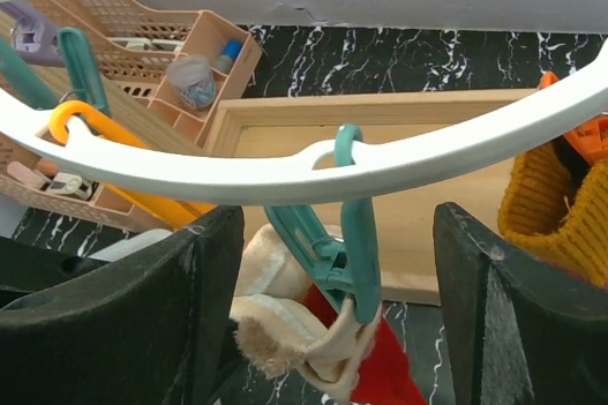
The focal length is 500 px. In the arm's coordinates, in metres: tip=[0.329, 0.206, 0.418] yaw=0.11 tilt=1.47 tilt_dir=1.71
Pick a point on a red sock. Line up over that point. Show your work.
Red sock: pixel (387, 389)
Where the gripper would land: (335, 211)
Offset right in the image ≈ -0.022 m (measured in the arm's xy plane; from this camera angle, the point appears right of the landing spot)
Offset up in the image ≈ -0.029 m
Image right, in the arm's axes = (cos(yaw), sin(yaw)) = (cos(0.11), sin(0.11)) = (0.994, 0.110)
Image up, in the arm's axes = (-sin(yaw), cos(yaw)) = (-0.110, 0.994)
Move = offset right × image right + offset up × image up = -0.022 × (0.994, 0.110) + (-0.029) × (-0.110, 0.994) = (-0.019, -0.031) m
New position = tip + move = (0.329, 0.206) + (-0.019, -0.031) = (0.310, 0.175) m
Length of the move = √((-0.019)² + (-0.031)²) = 0.036 m
Lined up before moving (within 0.02 m)? 0.036 ≥ 0.02, so no
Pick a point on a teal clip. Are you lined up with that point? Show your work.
Teal clip: pixel (338, 263)
Where the gripper would land: (335, 211)
Offset right in the image ≈ -0.006 m
Offset up in the image ≈ -0.008 m
Image right, in the arm's axes = (cos(yaw), sin(yaw)) = (cos(0.11), sin(0.11)) = (0.994, 0.110)
Image up, in the arm's axes = (-sin(yaw), cos(yaw)) = (-0.110, 0.994)
Move = offset right × image right + offset up × image up = -0.006 × (0.994, 0.110) + (-0.008) × (-0.110, 0.994) = (-0.005, -0.009) m
New position = tip + move = (0.329, 0.206) + (-0.005, -0.009) = (0.324, 0.197) m
Length of the move = √((-0.005)² + (-0.009)²) = 0.010 m
Lined up (within 0.02 m)? 0.010 < 0.02, so yes
